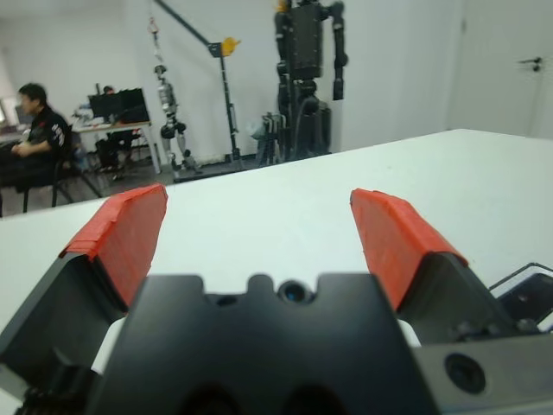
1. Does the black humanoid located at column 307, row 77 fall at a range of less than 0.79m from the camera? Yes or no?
No
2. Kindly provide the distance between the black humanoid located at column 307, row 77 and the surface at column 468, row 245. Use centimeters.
Roughly 118.7cm
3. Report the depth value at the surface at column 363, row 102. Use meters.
Roughly 2.394m
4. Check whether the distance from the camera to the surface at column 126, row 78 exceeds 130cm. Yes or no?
Yes
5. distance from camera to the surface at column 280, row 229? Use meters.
Roughly 0.362m
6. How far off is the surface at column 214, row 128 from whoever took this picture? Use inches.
Roughly 113.0in
